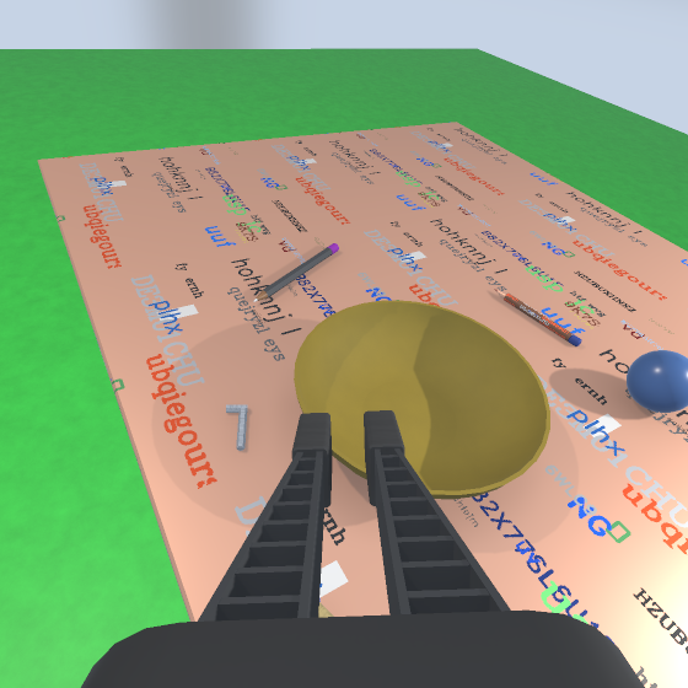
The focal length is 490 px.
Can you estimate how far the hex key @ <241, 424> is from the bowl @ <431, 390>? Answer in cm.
~16.9 centimetres

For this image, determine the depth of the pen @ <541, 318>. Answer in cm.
~52.8 centimetres

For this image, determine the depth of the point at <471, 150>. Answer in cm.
~89.9 centimetres

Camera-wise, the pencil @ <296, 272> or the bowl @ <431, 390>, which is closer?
the bowl

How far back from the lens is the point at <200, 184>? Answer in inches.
~26.6 inches

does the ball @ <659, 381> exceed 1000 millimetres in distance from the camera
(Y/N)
N

